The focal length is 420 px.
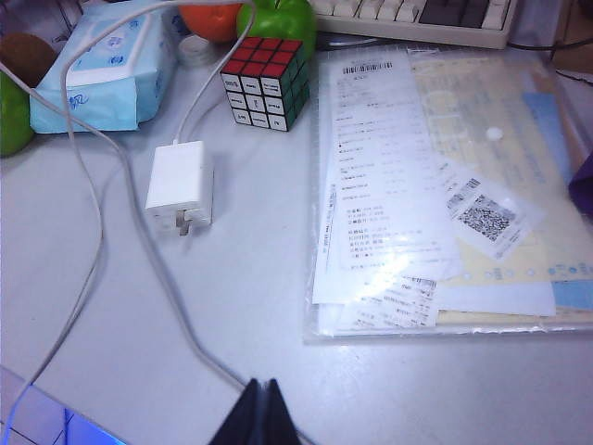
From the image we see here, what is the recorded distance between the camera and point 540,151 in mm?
326

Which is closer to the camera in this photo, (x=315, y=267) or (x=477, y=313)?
(x=477, y=313)

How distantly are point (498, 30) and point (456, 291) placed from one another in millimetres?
266

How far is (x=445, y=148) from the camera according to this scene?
0.339 meters

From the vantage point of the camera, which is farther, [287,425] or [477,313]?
[477,313]

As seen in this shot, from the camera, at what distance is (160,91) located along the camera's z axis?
432 mm

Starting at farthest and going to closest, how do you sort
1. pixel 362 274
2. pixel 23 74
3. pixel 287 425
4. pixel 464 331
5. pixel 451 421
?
pixel 23 74
pixel 362 274
pixel 464 331
pixel 451 421
pixel 287 425

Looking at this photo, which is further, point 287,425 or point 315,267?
point 315,267

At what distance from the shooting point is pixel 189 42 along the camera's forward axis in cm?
47.9

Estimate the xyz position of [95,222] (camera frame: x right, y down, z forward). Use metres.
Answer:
(-0.175, 0.001, 0.359)

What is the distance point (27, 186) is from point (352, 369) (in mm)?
341

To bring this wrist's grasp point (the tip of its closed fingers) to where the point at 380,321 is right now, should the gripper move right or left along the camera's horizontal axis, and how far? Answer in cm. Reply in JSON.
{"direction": "right", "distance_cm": 5.9}

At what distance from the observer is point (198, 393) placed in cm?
26.2

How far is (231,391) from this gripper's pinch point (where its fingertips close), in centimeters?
18.1

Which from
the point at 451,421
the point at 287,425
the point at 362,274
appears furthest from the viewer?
the point at 362,274

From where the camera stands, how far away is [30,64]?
425mm

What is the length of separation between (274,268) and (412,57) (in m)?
0.264

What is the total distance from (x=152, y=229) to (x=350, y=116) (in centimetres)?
19.9

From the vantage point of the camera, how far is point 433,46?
0.428 metres

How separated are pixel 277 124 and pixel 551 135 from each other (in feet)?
0.748

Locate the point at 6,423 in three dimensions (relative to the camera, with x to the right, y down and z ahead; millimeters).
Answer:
(-187, 128, 264)

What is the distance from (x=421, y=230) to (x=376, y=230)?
0.101 feet

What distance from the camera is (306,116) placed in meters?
0.405

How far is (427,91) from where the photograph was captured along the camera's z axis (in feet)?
1.266

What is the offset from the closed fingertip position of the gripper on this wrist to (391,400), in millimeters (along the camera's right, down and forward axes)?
(61, 66, 149)

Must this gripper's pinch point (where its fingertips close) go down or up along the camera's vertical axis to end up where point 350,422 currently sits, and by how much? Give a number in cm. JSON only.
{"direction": "down", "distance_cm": 7.7}

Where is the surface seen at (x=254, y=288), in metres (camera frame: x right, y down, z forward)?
(-0.034, 0.048, 0.300)
